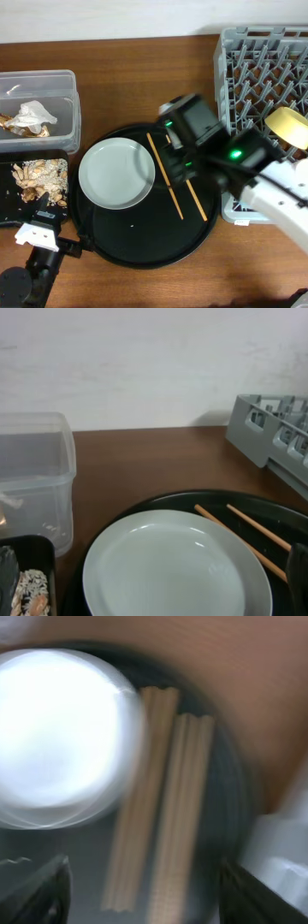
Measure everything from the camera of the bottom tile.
Operator: If you want to line up with the plate near (38, 736), is it a left or a right move? Return JSON.
Robot: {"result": "left"}
Operator: Along the line the hand is pointing, how far ahead of the fingertips does the chopsticks near (165, 804) lie in meters? Return JSON.
Robot: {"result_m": 0.189}
Operator: What distance along the pointing axis separates the jaws from the plate near (38, 736) in meters? Return JSON.
Robot: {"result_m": 0.221}
Operator: how much do we shift the wrist sideways to center the fingers on the chopsticks near (165, 804)
In meters, please. Return JSON. Count right as positive.
Robot: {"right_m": 0.024}
